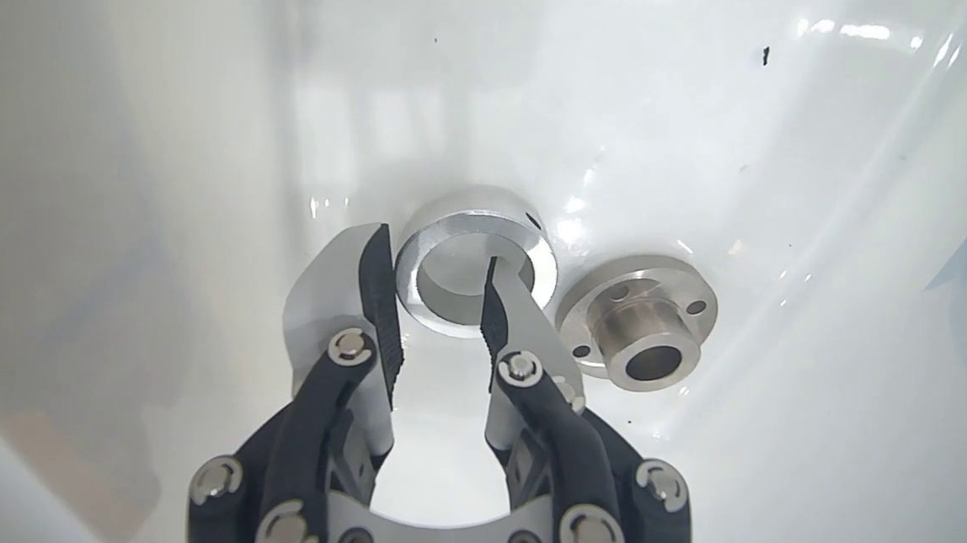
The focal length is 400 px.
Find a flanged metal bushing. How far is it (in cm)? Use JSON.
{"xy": [639, 323], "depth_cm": 13.1}
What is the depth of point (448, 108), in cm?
11.0
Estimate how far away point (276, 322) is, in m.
0.158
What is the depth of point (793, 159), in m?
0.117
